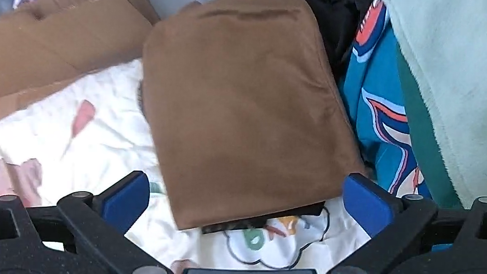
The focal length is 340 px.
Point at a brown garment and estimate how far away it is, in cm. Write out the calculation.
Location: (247, 117)
Opposite edges: (152, 132), (334, 82)
Size in the image = sqrt((334 - 152)^2 + (132 - 82)^2) = 189 px
True size ≈ 26.7 cm
Distance from the camera = focal length * true size / size in the image = 340 * 26.7 / 189 = 48.0 cm
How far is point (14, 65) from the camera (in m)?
0.621
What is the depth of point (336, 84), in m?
0.465
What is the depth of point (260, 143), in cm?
44.0
